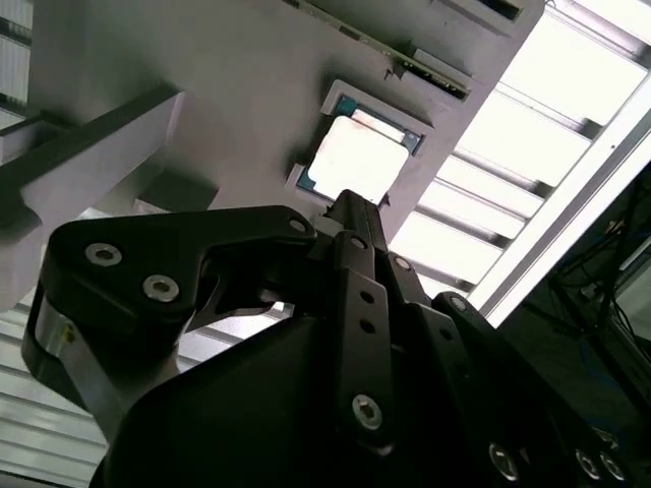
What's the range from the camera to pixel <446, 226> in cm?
25.2 centimeters.

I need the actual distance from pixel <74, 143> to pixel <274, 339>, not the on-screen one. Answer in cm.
10.5 centimeters.

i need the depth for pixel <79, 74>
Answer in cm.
20.7 centimeters.

